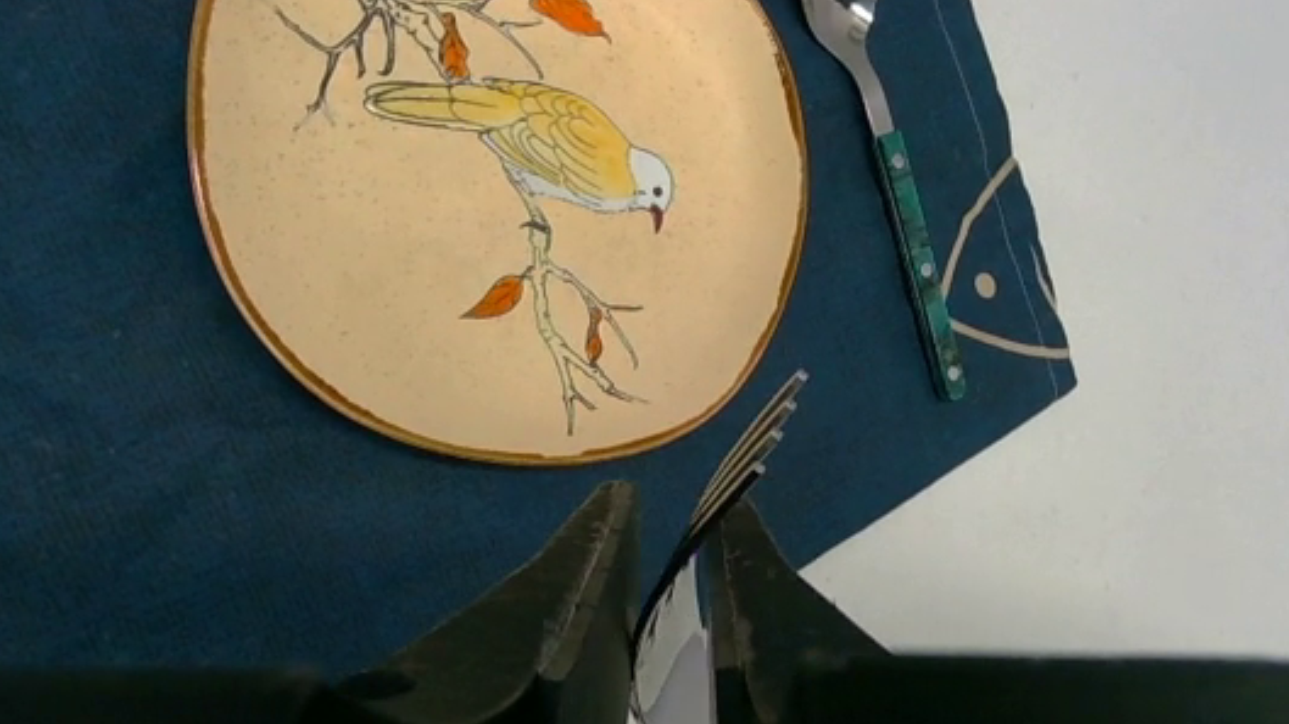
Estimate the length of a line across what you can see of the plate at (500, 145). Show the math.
Physical size ≈ 19.5 cm
Edges: (191, 138), (802, 138)
Apparent size = 802 - 191 = 611 px
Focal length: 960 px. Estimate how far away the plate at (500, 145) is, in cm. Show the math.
Distance from the camera = focal length · physical size / apparent size = 960 · 19.5 / 611 = 30.6 cm
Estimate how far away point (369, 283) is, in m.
0.276
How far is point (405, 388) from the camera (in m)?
0.274
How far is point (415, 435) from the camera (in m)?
0.269
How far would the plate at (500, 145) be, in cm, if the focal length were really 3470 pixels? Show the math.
Distance from the camera = focal length · physical size / apparent size = 3470 · 19.5 / 611 = 110.7 cm
